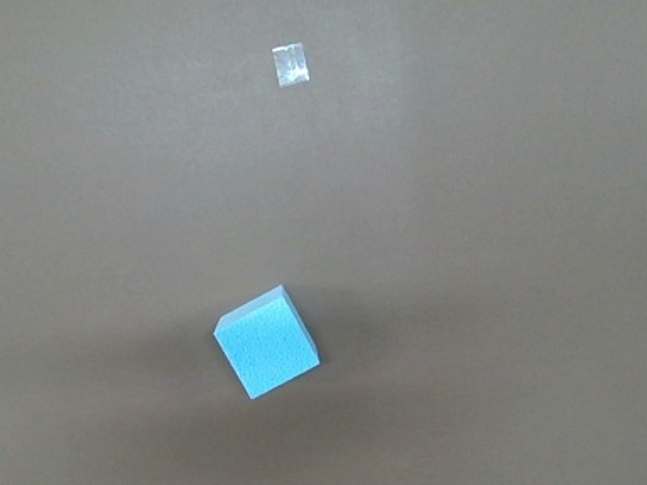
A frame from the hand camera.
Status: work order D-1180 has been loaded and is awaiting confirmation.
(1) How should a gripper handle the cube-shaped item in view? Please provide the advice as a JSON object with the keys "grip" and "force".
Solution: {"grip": "Close the jaws on two opposite side faces, aligned with its rotation.", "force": "Gentle, to avoid denting the surface."}
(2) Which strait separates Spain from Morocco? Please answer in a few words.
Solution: The Strait of Gibraltar
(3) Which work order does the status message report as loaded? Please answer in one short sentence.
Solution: The loaded work order is D-1180.
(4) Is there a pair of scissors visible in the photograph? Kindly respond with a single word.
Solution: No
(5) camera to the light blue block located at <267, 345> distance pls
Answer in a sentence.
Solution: From the look of it, the light blue block located at <267, 345> is 49.6 centimetres from the camera.
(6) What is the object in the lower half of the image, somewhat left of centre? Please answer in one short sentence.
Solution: It is a light blue block that appears to be made of foam.
